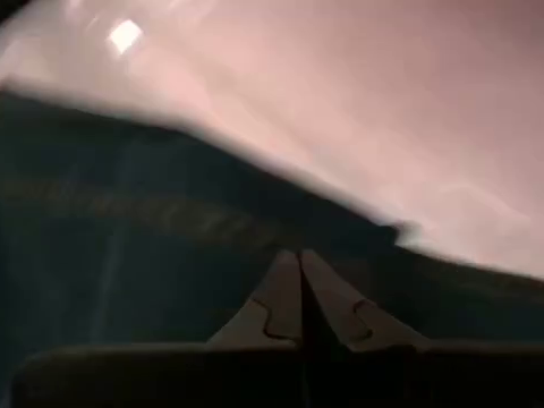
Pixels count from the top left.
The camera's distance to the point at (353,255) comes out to 8.2 in.
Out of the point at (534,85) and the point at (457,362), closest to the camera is the point at (457,362).
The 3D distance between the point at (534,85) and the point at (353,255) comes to 5.9 in.
